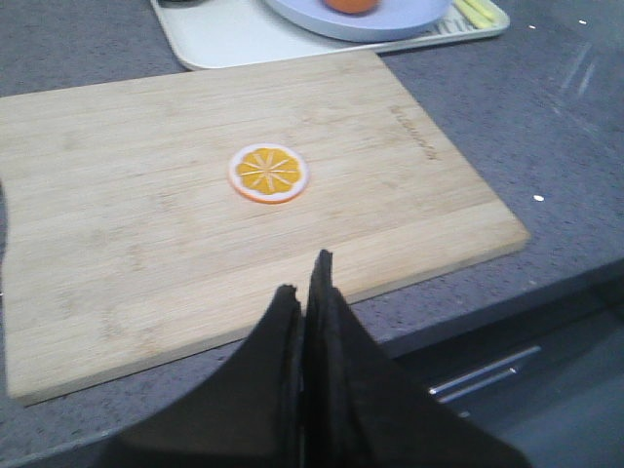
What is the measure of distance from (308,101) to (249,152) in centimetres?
8.5

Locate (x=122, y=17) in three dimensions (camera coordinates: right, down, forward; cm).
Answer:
(-18.8, -19.3, 47.7)

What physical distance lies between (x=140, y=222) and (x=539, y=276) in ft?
0.89

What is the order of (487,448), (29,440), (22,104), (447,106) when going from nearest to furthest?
1. (487,448)
2. (29,440)
3. (22,104)
4. (447,106)

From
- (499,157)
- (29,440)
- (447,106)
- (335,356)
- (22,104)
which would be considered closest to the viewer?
(335,356)

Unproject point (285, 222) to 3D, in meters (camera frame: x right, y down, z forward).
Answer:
(-0.019, 0.007, 0.320)

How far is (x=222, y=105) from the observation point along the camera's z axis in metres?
0.39

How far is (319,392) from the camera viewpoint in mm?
92

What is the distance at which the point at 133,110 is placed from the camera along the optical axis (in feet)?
1.21

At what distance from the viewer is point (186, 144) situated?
354 mm

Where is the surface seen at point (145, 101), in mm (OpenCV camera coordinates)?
(-131, -87, 378)

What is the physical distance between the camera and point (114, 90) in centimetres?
38.1

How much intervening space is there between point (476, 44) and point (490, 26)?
34mm

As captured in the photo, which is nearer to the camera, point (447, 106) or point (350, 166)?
point (350, 166)

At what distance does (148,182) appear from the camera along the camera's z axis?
1.071 feet

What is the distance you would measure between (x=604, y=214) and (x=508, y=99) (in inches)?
5.57

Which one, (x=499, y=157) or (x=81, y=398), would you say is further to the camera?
(x=499, y=157)

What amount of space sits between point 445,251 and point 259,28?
0.31m

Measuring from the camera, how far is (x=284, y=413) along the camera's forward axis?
0.07m

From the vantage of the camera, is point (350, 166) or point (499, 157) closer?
point (350, 166)

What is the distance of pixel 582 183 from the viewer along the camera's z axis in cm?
39.3

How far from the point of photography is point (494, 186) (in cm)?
38.3

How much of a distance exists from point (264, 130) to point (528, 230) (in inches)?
8.44
